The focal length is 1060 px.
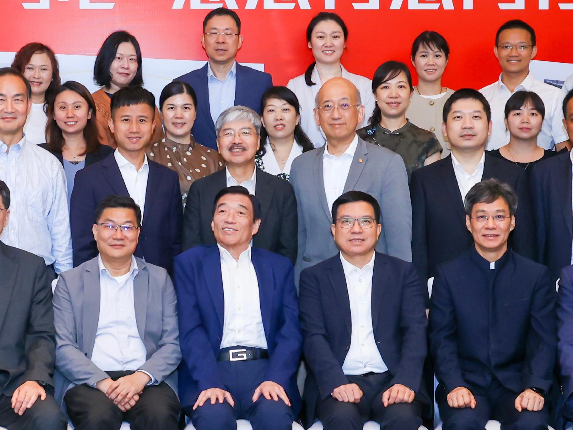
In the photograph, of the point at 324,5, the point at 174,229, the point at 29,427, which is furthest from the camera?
the point at 324,5

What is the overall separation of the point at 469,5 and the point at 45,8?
7.77 feet

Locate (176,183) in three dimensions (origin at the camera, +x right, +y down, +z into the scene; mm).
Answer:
(-477, -134, 4559)

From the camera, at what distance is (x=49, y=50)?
5158mm

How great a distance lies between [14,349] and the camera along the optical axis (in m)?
3.82

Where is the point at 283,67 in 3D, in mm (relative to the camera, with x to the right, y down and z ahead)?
(-24, -830, 6035)

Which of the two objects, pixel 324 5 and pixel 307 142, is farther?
pixel 324 5

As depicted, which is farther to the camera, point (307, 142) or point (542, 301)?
point (307, 142)

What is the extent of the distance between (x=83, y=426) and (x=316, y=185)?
5.19ft

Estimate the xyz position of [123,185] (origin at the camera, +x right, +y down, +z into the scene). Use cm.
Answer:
(-70, -13, 448)

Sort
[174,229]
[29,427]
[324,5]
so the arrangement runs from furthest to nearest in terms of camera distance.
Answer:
[324,5] > [174,229] > [29,427]

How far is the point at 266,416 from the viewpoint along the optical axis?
12.2 feet

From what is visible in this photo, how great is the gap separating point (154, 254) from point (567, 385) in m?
1.73

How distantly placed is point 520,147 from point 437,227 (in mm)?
603

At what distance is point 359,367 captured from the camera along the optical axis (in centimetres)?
407

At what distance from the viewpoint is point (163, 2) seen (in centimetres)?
589

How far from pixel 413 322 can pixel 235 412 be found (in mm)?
763

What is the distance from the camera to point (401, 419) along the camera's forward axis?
3.74 metres

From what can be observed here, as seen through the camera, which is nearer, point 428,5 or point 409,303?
point 409,303

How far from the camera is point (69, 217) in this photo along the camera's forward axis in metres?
4.49

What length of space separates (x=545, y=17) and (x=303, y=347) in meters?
2.96

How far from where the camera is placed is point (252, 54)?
5992 millimetres

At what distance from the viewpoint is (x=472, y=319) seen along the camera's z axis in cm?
406
